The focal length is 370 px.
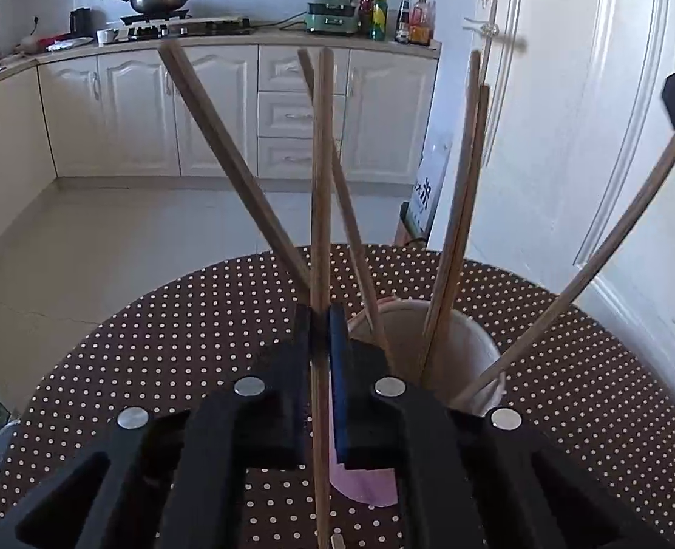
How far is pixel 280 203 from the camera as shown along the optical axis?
1.717 meters

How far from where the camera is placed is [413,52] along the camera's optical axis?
1.394 m

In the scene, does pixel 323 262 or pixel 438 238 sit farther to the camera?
pixel 438 238

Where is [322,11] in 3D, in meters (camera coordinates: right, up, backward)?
(-0.058, 1.154, -1.367)

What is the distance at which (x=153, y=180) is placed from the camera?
1.703 metres

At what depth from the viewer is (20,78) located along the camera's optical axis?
1.081 m

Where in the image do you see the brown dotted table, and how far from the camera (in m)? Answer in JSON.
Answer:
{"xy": [172, 332], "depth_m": 0.282}

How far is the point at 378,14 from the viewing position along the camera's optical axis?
4.622ft

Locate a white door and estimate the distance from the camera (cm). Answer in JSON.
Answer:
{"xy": [621, 150], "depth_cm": 36.2}

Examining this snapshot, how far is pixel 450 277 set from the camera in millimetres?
173

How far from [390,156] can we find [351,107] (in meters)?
0.315

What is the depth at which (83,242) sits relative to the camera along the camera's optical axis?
134.9cm

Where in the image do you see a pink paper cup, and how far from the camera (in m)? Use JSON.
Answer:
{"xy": [474, 344], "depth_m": 0.174}

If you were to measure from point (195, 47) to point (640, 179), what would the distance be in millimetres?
1618

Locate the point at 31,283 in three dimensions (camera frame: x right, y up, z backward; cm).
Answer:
(-120.2, -8.9, -112.2)

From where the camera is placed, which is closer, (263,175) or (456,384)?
(456,384)

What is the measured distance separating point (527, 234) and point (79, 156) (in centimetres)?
200.5

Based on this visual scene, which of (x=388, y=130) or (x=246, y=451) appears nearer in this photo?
(x=246, y=451)

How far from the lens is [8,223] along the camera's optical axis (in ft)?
4.014

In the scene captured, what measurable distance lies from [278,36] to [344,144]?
1.915 ft
